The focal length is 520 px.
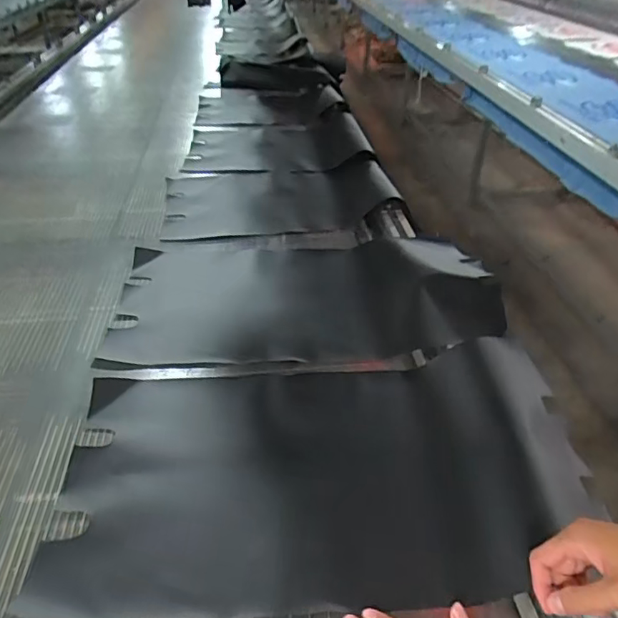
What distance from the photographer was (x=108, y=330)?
879mm

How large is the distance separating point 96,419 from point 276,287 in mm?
390

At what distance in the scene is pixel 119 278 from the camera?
1009 mm

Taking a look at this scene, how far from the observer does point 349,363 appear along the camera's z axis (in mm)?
826

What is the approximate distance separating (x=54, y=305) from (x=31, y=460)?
32.2 centimetres

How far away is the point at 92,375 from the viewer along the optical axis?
796mm

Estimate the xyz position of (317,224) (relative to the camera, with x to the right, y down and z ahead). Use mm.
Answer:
(18, -189, 1162)

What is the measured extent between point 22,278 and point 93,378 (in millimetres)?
391

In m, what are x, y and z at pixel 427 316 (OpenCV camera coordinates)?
(0.198, 0.013, 0.865)

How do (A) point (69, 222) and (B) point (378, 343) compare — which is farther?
(A) point (69, 222)

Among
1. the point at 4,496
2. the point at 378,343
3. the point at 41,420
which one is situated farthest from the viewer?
the point at 378,343

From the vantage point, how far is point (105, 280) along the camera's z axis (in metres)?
1.003

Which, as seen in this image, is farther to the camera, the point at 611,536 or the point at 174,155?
the point at 174,155

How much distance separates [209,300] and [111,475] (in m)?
0.361

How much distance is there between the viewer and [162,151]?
1482 millimetres

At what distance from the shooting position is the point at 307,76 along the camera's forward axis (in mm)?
2053

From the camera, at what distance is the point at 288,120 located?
1730mm

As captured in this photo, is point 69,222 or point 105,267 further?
point 69,222

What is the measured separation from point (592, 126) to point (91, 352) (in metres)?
2.000

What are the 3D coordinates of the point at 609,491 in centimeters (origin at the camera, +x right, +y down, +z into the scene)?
(93.1, 56.6, 160.1)

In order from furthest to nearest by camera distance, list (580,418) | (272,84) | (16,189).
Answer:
(272,84) > (580,418) > (16,189)

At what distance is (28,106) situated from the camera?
70.82 inches

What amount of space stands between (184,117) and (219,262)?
936mm
